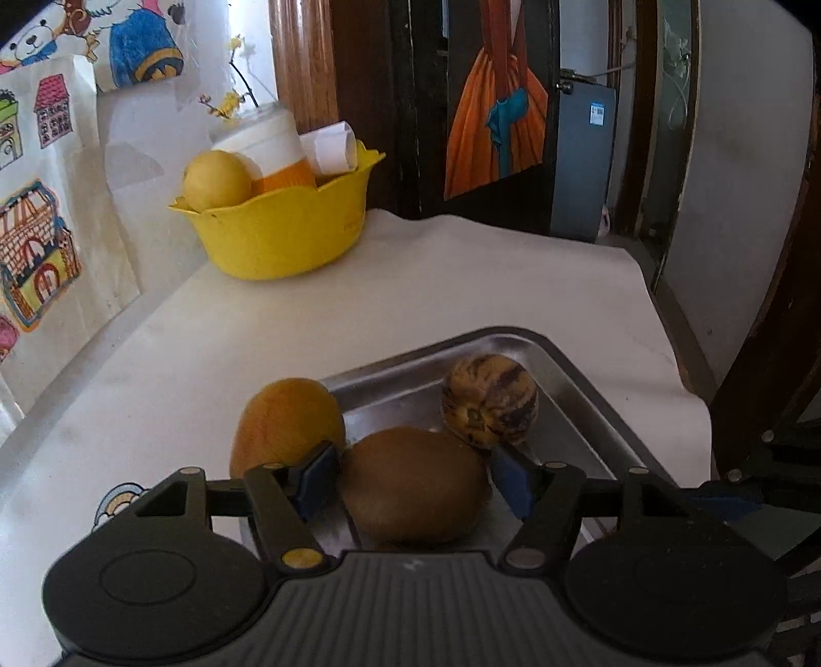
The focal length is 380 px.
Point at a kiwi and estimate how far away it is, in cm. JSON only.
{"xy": [411, 485], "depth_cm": 11.4}
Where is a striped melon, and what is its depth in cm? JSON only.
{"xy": [488, 392], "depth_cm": 17.2}
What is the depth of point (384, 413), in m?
0.221
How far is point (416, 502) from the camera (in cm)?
11.2
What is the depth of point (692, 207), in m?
1.036
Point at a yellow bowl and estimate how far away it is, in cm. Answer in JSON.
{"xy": [283, 232], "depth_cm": 28.8}
